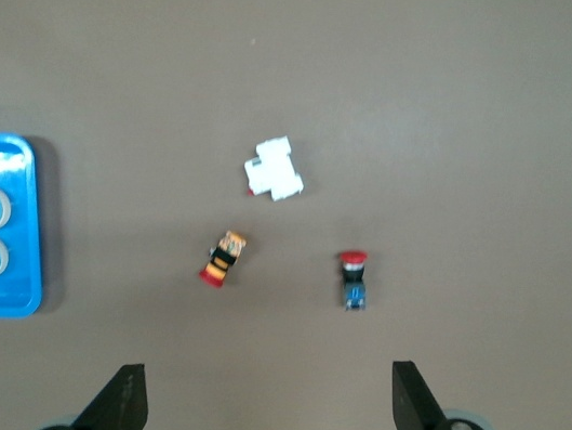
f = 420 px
camera range to the spot at column 308, row 313 (mm) = 619
lens-to-spot at column 205, row 316 distance (mm) = 628
viewer distance to the spot at column 455, row 422 (mm) = 105
the spot at column 566, row 414 distance from lens (mm) = 616
Euclidean distance the spot at column 275, row 28 to the spot at column 455, row 422 (mm) = 568
